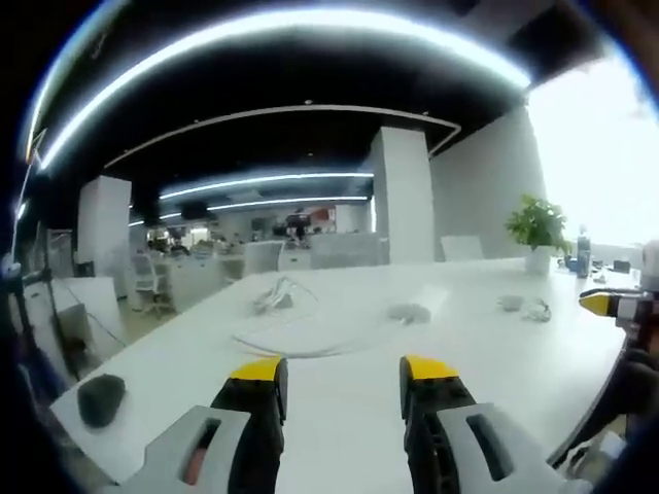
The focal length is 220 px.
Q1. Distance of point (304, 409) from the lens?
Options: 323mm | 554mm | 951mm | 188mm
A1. 188mm

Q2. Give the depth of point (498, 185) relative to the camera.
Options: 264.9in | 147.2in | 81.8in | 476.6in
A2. 81.8in

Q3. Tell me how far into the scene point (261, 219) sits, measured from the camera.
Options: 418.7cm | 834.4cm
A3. 418.7cm

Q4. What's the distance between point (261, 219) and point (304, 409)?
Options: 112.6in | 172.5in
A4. 172.5in

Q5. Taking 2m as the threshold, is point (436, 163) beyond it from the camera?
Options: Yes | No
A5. Yes

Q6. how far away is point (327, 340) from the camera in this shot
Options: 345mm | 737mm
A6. 345mm

